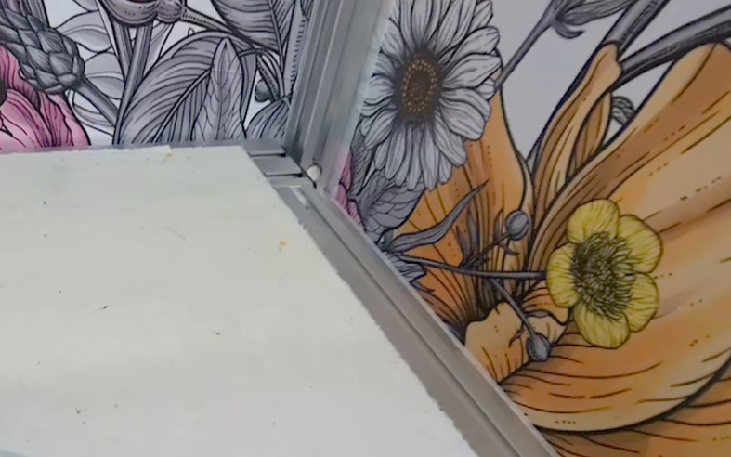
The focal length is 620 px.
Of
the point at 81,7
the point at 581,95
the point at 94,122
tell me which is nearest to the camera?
the point at 581,95

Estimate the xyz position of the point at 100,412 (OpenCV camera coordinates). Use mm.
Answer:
(-113, 73, 248)

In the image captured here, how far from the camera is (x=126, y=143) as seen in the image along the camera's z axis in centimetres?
47.1

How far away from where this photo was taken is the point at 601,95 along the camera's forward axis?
1.147 ft

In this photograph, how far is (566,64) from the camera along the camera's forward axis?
1.193ft

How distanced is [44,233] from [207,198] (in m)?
0.11

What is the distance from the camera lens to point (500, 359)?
0.40 metres

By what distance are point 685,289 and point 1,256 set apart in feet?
1.05

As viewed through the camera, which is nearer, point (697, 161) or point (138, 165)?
point (697, 161)

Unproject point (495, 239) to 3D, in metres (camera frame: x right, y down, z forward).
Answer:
(0.066, 0.009, 0.400)

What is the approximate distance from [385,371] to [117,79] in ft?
0.90

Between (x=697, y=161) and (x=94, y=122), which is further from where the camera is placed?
(x=94, y=122)

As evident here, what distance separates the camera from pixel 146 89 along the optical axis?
458 millimetres

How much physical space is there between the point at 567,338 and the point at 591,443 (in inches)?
1.99

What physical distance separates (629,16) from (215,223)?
0.21 m

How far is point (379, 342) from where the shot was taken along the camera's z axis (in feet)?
1.14

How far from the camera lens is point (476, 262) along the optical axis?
16.19 inches

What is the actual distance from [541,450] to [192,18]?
338 millimetres

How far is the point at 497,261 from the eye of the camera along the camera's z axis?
399mm

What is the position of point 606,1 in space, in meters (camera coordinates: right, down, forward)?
(0.096, -0.088, 0.347)

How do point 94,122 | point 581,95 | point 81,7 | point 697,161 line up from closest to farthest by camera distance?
1. point 697,161
2. point 581,95
3. point 81,7
4. point 94,122

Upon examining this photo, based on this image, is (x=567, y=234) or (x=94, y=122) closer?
(x=567, y=234)

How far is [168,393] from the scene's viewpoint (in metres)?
0.27
